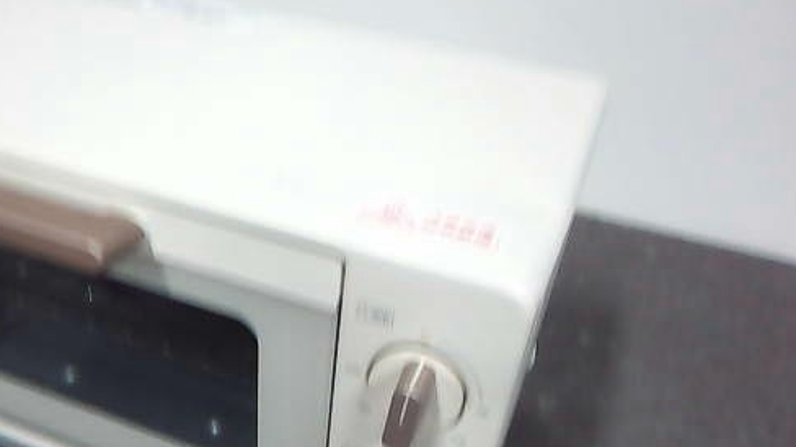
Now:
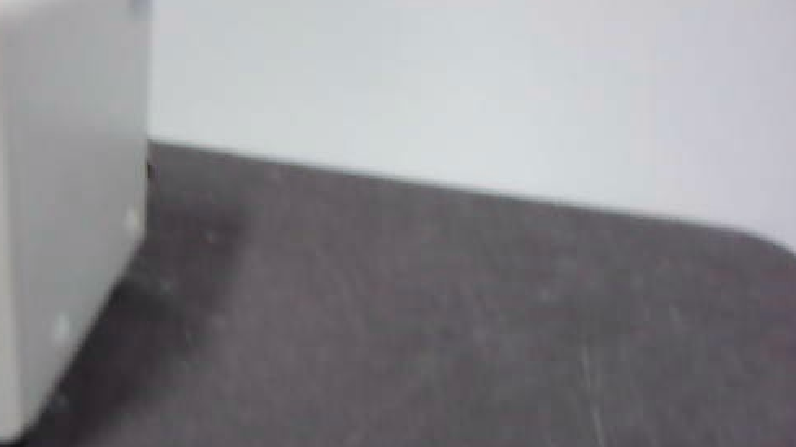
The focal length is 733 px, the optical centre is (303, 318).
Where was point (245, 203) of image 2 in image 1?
[618, 294]
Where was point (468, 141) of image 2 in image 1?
out of view
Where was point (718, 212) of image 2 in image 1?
out of view
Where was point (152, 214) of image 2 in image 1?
hidden
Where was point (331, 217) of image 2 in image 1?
[720, 322]
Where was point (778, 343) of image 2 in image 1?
out of view
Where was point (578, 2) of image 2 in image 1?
out of view
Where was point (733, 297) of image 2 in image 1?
out of view
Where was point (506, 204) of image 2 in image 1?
out of view
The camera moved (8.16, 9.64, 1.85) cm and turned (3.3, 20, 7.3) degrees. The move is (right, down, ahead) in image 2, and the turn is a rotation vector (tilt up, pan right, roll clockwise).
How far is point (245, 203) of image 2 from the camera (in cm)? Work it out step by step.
Same point in image 1: (618, 294)
Lens distortion: small
Corrected for the turn = (618, 294) rotated by (-3.3, -20, -7.3) degrees = (343, 316)
Parallax in y = 316 − 203 = 113 px
Pixels from centre = 316 − 318 = -2 px
Depth = (focal length × move down − pixels from centre × move ahead) / parallax = (733 × 9.64 − (-2) × 1.85) / 113 = (7066.12 − (-3.7)) / 113 = 7069.82 / 113 = 62.6 cm
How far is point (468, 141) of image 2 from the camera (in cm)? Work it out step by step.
Same point in image 1: out of view, so can't triangulate
Estimated depth ≈ 70.1 cm
